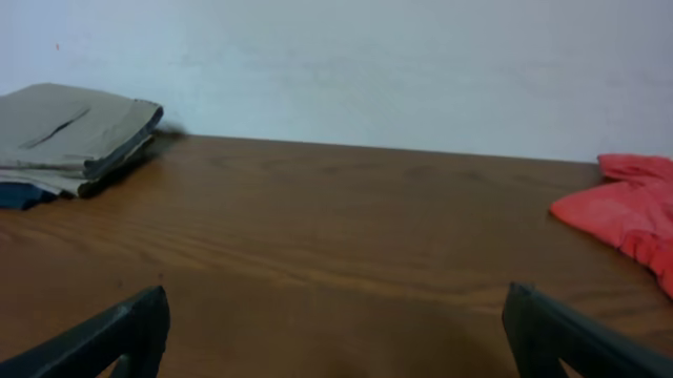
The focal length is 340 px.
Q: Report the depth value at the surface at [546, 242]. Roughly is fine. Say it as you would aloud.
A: thirty-eight centimetres
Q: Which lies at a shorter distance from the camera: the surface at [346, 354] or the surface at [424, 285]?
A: the surface at [346, 354]
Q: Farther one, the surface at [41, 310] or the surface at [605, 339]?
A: the surface at [41, 310]
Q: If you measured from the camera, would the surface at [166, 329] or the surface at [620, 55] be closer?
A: the surface at [166, 329]
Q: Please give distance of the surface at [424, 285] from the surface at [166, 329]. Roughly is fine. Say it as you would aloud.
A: twenty-eight centimetres
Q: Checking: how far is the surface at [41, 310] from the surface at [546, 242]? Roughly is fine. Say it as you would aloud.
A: fifty-two centimetres
